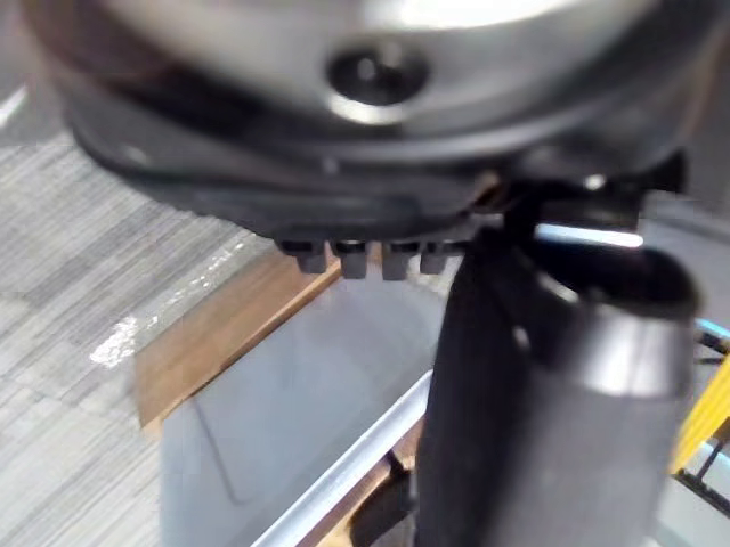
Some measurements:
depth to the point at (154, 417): 596 mm
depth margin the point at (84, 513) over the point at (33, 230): 324 mm
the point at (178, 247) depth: 692 mm
